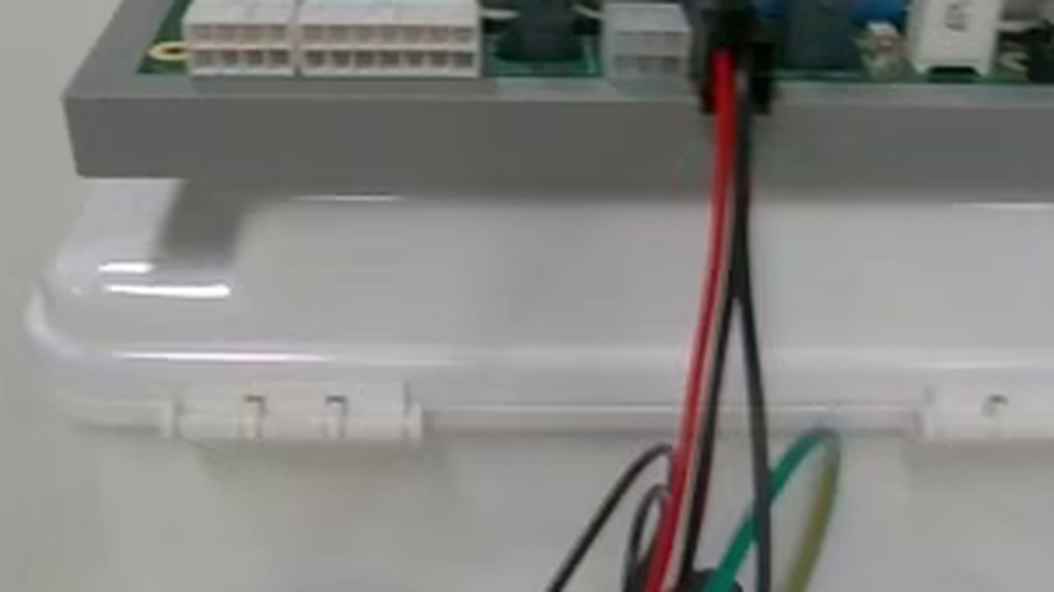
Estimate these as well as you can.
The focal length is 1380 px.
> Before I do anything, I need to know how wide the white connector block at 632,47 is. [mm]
16 mm, roughly.
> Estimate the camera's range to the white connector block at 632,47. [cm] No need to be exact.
Approximately 24 cm.
